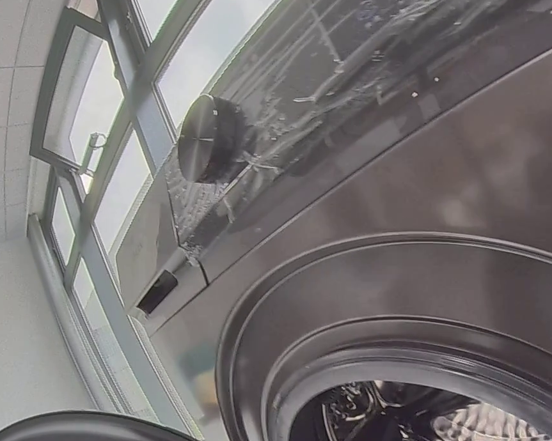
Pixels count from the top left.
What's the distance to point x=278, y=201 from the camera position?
206 mm
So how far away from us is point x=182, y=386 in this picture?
386 mm
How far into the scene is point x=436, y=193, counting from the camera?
140 mm
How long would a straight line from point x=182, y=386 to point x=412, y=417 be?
409 mm
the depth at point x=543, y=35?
98 mm
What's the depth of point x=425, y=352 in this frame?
158 mm
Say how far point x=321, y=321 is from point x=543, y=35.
200 mm
